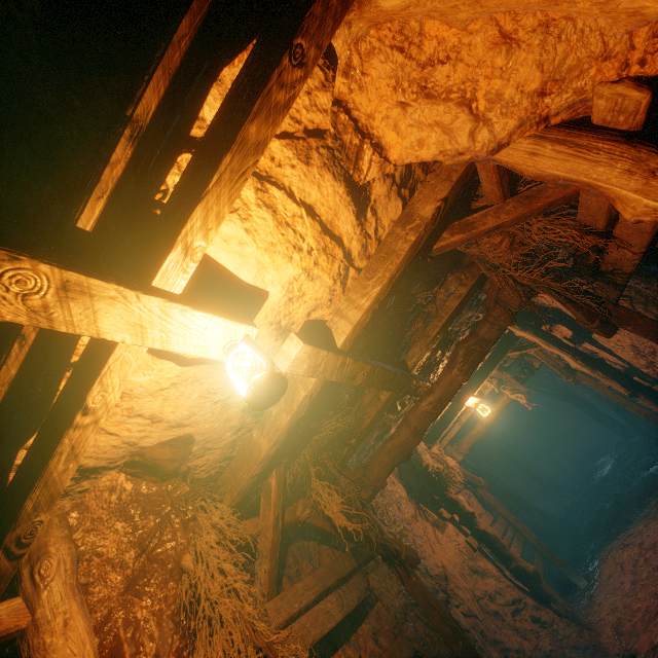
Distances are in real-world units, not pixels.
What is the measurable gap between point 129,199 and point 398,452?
4641 millimetres

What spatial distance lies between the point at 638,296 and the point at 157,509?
19.7 feet

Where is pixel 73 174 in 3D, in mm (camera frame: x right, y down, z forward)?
(-1207, -731, 1554)

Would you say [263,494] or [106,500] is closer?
[106,500]

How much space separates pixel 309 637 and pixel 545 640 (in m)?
5.37

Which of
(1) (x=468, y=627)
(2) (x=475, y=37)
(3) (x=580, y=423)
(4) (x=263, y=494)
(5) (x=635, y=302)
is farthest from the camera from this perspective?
(3) (x=580, y=423)

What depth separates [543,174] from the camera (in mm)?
2057

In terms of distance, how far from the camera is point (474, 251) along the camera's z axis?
364 cm

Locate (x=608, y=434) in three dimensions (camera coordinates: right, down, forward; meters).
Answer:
(16.00, 6.04, 18.86)

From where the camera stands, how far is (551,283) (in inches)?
120

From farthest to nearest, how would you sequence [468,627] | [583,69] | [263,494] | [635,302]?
[468,627]
[635,302]
[263,494]
[583,69]

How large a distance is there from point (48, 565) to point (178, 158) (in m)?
2.68

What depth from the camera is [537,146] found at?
2.00 meters

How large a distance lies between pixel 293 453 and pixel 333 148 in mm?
3328

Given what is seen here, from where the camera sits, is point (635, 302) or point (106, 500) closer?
point (106, 500)

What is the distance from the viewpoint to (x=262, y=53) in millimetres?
1465

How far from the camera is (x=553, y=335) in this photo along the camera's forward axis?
7121 mm

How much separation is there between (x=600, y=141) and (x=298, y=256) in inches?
74.5

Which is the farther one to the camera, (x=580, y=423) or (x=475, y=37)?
(x=580, y=423)

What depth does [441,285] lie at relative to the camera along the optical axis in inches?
183

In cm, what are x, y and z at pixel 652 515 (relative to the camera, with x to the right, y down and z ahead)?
(737, 425, 750)

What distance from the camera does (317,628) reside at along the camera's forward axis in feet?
10.6

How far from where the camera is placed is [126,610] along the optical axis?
8.11 feet
